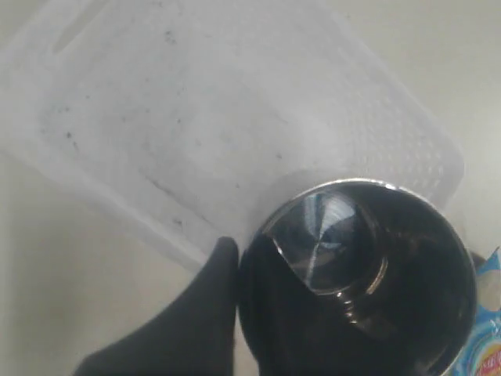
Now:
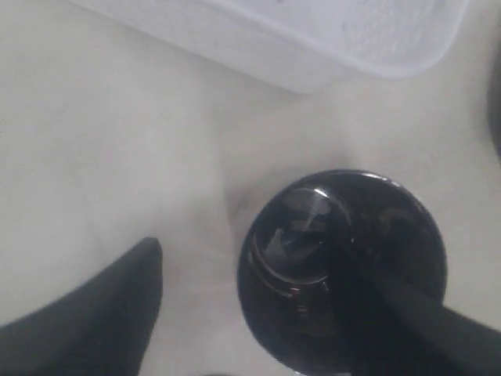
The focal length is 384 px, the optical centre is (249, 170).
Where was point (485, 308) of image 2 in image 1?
out of view
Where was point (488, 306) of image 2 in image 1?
out of view
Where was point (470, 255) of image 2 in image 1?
out of view
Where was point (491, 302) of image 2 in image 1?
out of view
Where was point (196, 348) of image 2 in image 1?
out of view
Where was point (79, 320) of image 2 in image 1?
on the gripper
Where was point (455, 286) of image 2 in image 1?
out of view
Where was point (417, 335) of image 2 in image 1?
on the gripper
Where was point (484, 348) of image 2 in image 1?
on the gripper
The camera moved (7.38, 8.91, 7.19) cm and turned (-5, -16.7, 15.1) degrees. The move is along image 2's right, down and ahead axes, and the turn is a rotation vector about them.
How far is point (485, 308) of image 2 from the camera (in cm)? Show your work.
In image 1: out of view, so can't triangulate
Depth by eye ≈ 23.2 cm
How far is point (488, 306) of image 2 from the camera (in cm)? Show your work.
In image 1: out of view, so can't triangulate
Depth by eye ≈ 23.2 cm
